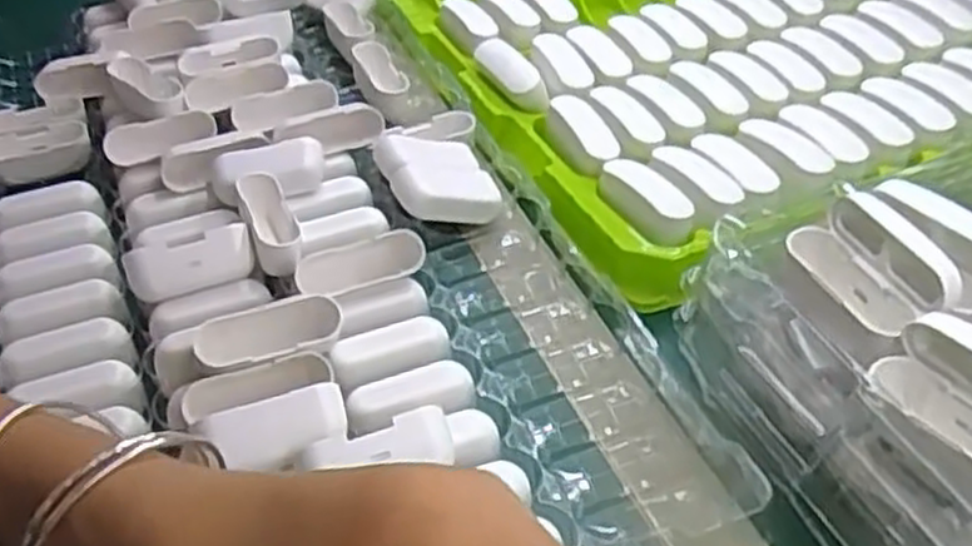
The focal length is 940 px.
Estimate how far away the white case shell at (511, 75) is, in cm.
60.2
